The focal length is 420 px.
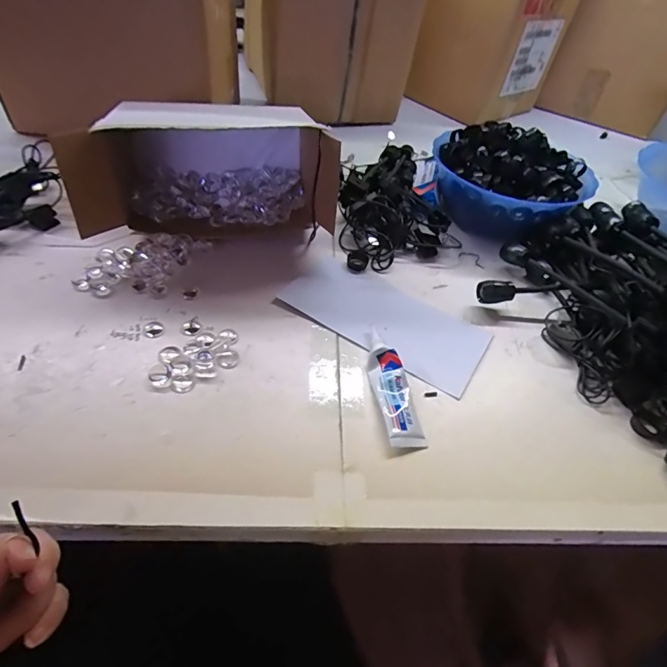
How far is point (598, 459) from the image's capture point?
0.39 m

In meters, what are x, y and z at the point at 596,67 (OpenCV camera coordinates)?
(0.626, -0.634, 1.013)

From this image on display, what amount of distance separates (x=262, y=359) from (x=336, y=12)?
2.193 ft

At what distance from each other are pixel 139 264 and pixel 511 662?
100.3 centimetres

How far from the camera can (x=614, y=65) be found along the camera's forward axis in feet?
3.28

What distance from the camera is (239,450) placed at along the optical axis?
0.37 meters

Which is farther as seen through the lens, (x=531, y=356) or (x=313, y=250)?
(x=313, y=250)

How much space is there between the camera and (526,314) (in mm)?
540

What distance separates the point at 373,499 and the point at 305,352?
6.49 inches

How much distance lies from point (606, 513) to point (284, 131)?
59.8 centimetres

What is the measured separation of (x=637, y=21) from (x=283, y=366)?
1.13 m

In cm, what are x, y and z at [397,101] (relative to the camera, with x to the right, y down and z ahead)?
(13.4, -48.7, 89.3)

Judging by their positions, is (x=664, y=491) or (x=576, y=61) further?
(x=576, y=61)

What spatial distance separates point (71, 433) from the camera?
0.37 metres

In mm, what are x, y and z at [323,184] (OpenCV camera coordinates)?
(-12, -171, 488)

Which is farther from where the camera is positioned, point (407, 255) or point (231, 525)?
point (407, 255)

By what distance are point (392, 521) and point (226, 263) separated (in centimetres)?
36.5

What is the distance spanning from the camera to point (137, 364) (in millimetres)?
418

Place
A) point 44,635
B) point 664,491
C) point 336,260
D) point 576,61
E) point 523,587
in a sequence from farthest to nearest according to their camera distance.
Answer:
point 576,61 → point 523,587 → point 336,260 → point 664,491 → point 44,635

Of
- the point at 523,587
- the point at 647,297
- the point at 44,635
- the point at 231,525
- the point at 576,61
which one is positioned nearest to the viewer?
the point at 44,635

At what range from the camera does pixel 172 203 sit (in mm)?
584

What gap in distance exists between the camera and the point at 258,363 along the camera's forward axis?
432 mm

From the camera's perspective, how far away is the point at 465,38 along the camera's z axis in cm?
84.0
